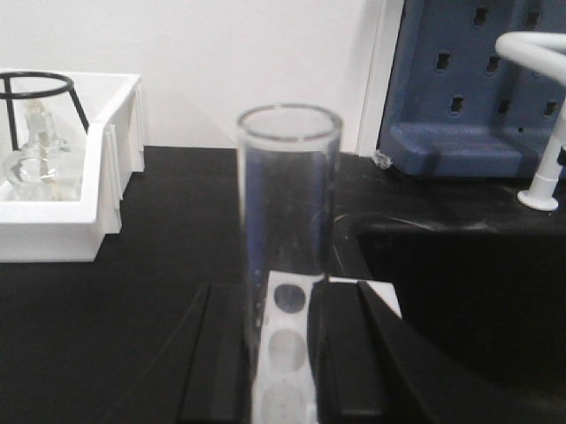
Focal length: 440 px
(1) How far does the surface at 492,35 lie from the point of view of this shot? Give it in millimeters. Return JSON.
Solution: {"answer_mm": 551}
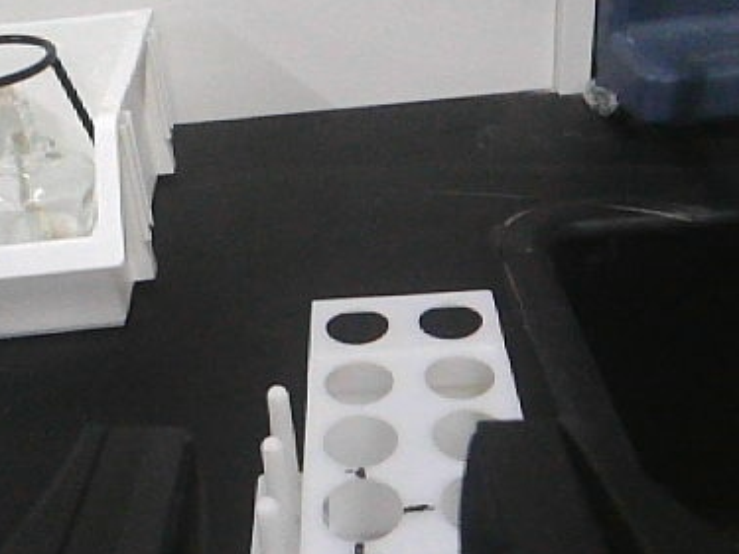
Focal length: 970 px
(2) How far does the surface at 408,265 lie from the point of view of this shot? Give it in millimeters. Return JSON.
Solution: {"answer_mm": 561}
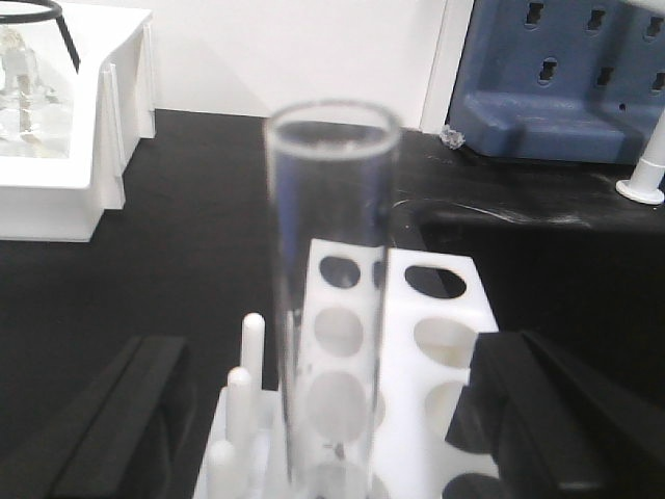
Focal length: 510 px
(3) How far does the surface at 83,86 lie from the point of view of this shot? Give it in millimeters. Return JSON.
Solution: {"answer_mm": 310}
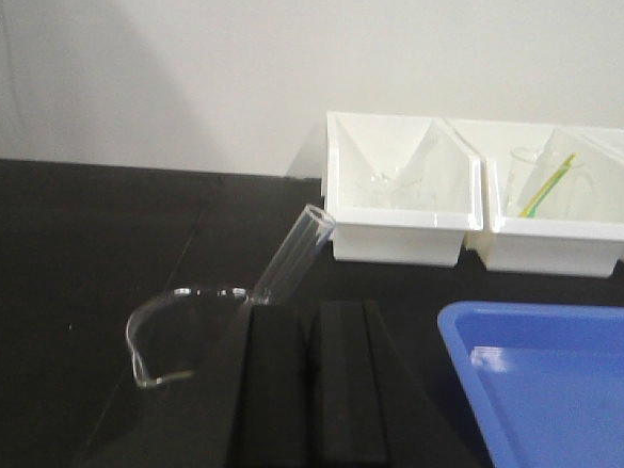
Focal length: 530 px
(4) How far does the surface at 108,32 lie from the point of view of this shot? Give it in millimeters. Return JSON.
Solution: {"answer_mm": 711}
